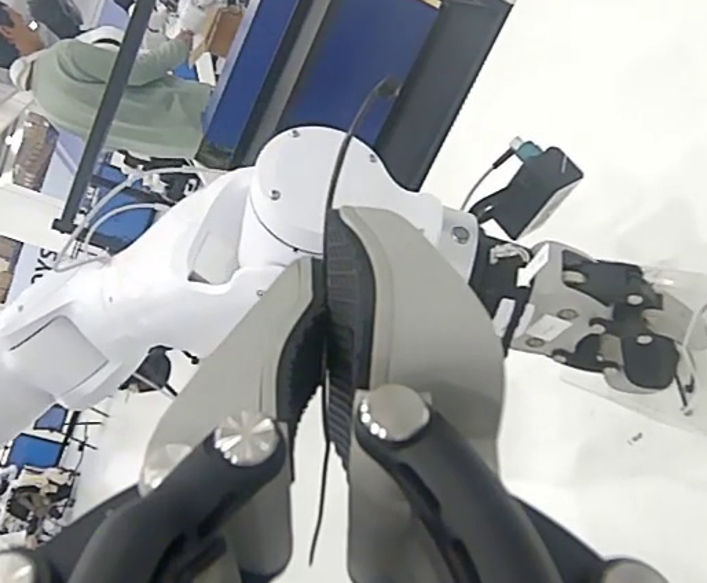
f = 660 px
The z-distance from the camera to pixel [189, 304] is 15.3 inches.
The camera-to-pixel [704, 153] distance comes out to 18.5 inches.
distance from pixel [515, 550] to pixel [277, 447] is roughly 1.2 inches
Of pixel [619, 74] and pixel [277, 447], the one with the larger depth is pixel [619, 74].
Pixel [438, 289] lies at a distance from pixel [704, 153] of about 17.6 inches.
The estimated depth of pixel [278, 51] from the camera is 69.8 inches.
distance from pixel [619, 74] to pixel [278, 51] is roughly 53.2 inches
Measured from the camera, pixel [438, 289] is 4.1 inches away.
